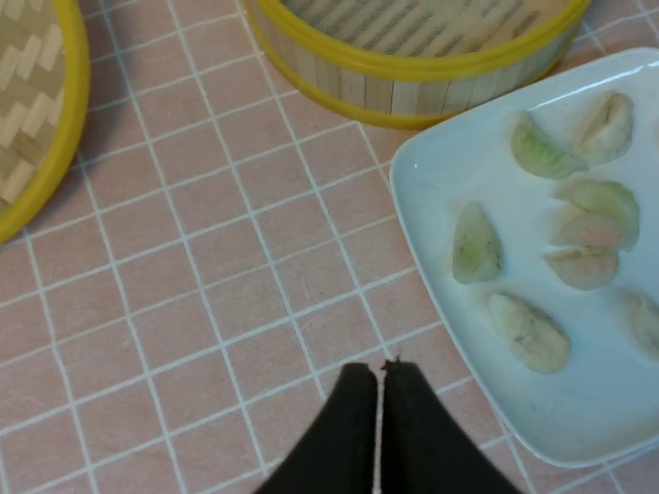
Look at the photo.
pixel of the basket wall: (404, 93)
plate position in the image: (609, 405)
